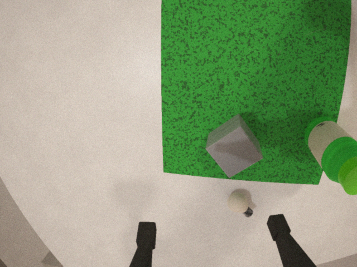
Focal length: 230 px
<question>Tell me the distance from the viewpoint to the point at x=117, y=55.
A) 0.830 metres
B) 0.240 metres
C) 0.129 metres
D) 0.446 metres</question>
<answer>B)</answer>
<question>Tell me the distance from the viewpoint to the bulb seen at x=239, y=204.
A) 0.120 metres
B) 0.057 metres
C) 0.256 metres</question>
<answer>C)</answer>
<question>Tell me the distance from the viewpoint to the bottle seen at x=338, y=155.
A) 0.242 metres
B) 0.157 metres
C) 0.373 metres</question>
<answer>B)</answer>
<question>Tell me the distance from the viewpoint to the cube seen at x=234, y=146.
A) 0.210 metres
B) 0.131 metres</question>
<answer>A)</answer>
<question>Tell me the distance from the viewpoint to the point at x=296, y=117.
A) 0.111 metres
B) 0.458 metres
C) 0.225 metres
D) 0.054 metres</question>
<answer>C)</answer>
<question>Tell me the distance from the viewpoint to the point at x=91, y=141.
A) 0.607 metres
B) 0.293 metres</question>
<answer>B)</answer>
